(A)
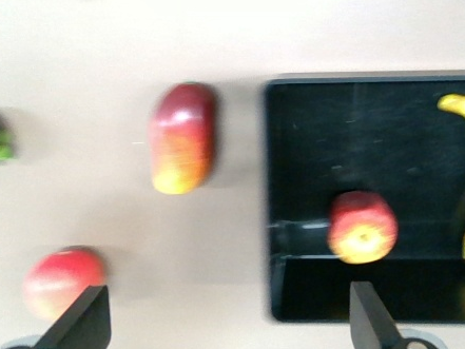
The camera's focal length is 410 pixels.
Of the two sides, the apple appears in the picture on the right.
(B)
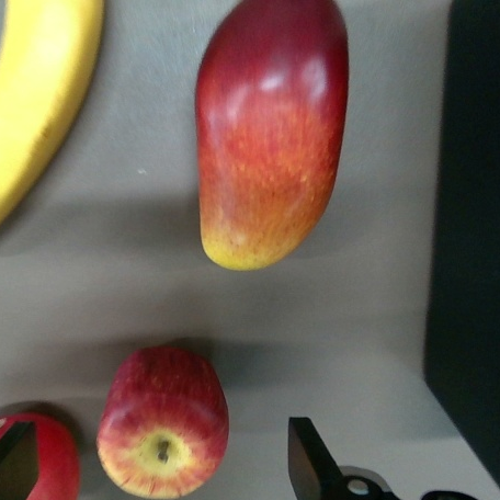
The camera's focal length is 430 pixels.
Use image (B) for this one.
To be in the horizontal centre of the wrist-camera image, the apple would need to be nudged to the right.
